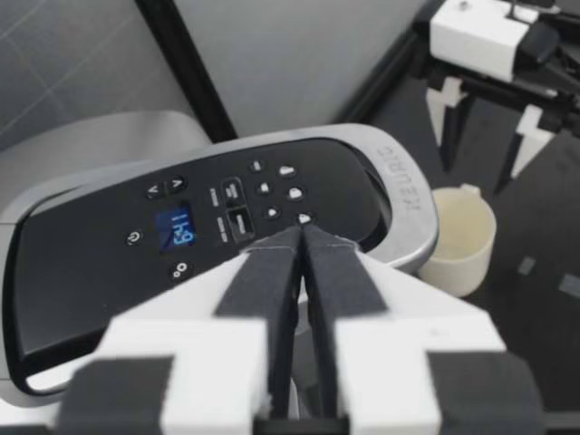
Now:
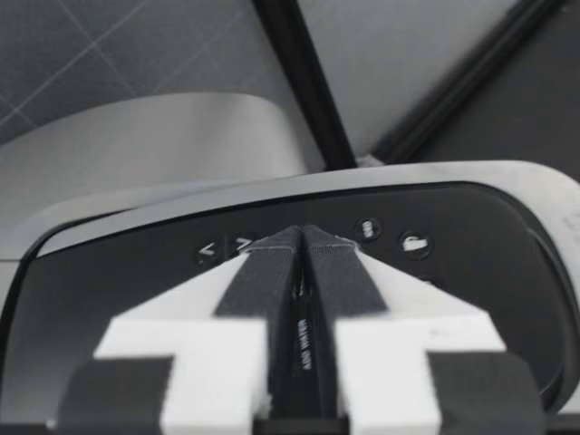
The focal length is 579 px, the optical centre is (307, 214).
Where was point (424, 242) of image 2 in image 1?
[292, 170]
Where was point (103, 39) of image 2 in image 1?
[56, 87]
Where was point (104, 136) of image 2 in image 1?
[68, 143]
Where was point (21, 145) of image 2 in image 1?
[0, 161]
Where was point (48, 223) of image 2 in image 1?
[33, 198]
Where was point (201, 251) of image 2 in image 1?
[149, 191]
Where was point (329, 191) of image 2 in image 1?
[230, 151]
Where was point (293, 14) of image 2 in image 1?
[199, 67]
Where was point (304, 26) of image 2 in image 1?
[209, 77]
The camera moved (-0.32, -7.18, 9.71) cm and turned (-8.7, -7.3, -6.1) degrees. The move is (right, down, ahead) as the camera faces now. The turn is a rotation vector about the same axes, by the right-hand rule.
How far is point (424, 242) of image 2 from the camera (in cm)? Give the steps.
Match in image 1: (292, 170)
Lens distortion: small
Without the rotation = (292, 170) rotated by (8.7, 7.3, 6.1) degrees = (376, 82)
Parallax in y = 82 − 242 = -160 px
Pixels from centre = 82 − 214 = -132 px
Depth = (focal length × move down − pixels from centre × move ahead) ÷ parallax = (579 × (-7.18) − (-132) × 9.71) ÷ (-160) = (-4157.22 − (-1281.72)) ÷ (-160) = -2875.5 ÷ (-160) = 18.0 cm
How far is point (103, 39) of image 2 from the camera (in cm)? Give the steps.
Match in image 1: (56, 87)
Lens distortion: small
Without the rotation = (56, 87) rotated by (8.7, 7.3, 6.1) degrees = (149, -24)
Parallax in y = -24 − 39 = -63 px
Pixels from centre = -24 − 214 = -238 px
Depth = (focal length × move down − pixels from centre × move ahead) ÷ parallax = (579 × (-7.18) − (-238) × 9.71) ÷ (-63) = (-4157.22 − (-2310.98)) ÷ (-63) = -1846.24 ÷ (-63) = 29.3 cm
